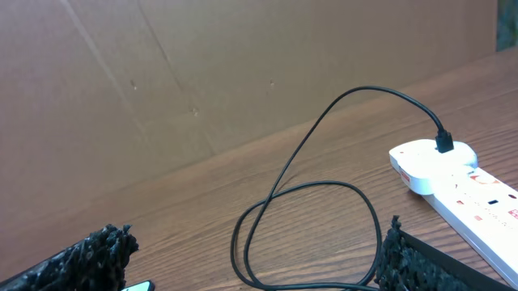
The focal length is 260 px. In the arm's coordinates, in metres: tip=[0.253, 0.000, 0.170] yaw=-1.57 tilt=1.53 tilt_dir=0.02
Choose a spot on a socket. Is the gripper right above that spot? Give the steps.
Socket: pixel (474, 192)
Spot straight below the gripper: below the image
Offset right in the image ≈ 0.169 m
Offset up in the image ≈ 0.143 m
Image right, in the arm's axes = (cos(yaw), sin(yaw)) = (cos(-1.57), sin(-1.57)) = (0.001, -1.000)
Image up, in the arm's axes = (-sin(yaw), cos(yaw)) = (1.000, 0.001)
Move = offset right * image right + offset up * image up = 0.169 * (0.001, -1.000) + 0.143 * (1.000, 0.001) = (0.143, -0.169) m
New position = tip + move = (0.253, 0.000) + (0.143, -0.169) = (0.396, -0.169) m
Length of the move = sqrt(0.143^2 + (-0.169)^2) = 0.221 m
Lined up (within 0.02 m)? 0.221 >= 0.02, so no
